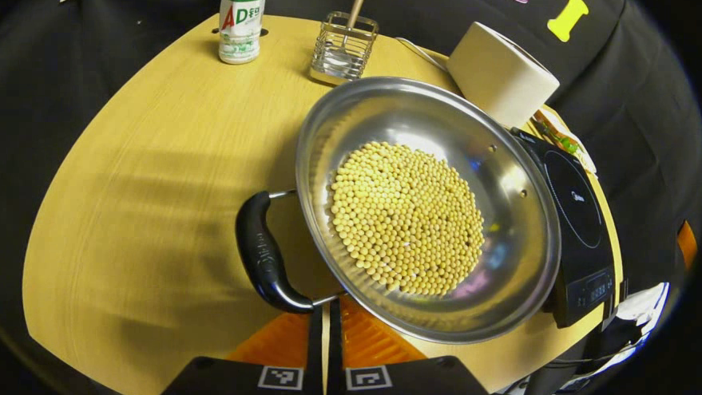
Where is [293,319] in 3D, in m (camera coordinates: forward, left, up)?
(0.113, 0.027, -0.070)

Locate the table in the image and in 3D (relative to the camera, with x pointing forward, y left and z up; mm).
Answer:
(133, 196), at (173, 198, -2)

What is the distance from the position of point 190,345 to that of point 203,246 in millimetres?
96

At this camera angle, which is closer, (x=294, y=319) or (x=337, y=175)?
(x=294, y=319)

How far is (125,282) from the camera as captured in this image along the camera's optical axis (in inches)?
5.35

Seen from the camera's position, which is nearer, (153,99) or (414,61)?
(153,99)

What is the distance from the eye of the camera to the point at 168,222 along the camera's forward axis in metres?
0.176

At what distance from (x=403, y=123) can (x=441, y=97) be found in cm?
5.8

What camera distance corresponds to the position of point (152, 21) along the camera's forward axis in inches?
13.45

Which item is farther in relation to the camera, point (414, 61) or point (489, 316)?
point (414, 61)

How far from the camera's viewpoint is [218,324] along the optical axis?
5.97 inches

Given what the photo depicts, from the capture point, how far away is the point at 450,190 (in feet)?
0.904

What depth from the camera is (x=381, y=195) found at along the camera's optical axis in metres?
0.246

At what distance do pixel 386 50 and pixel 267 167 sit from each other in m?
0.431

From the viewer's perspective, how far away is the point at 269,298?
11.3 cm

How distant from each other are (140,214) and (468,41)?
635 millimetres

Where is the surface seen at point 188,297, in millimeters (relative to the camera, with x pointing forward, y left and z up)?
(154, 122, -90)

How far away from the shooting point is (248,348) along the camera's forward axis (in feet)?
0.277
